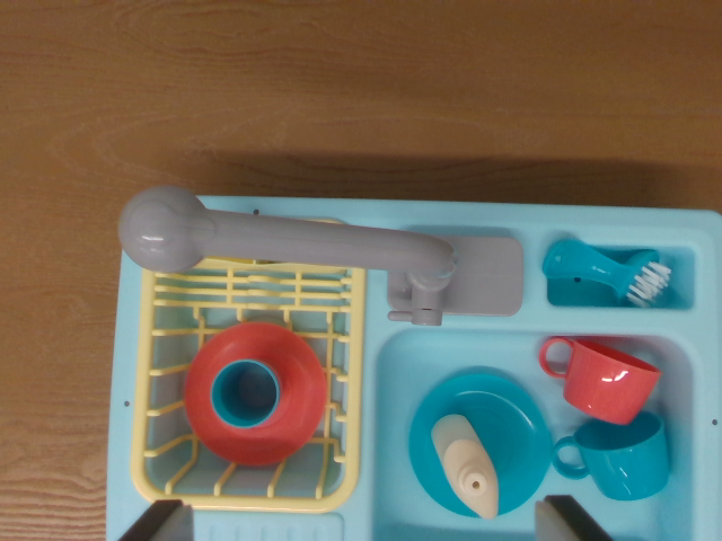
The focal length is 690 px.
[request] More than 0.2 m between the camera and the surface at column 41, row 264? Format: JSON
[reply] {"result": true}
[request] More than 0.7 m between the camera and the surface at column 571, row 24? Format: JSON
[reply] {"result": false}
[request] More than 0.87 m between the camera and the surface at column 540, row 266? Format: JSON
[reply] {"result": false}
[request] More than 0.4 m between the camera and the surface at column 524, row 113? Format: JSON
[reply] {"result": true}
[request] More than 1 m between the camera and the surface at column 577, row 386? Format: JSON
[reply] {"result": false}
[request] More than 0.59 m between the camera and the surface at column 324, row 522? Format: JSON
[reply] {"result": false}
